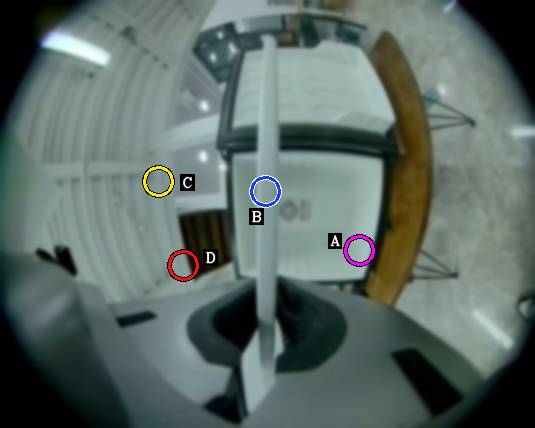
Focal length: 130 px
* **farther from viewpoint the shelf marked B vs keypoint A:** keypoint A
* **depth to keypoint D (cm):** 174.5
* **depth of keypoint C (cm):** 132.6
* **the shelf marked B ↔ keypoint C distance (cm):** 198.3
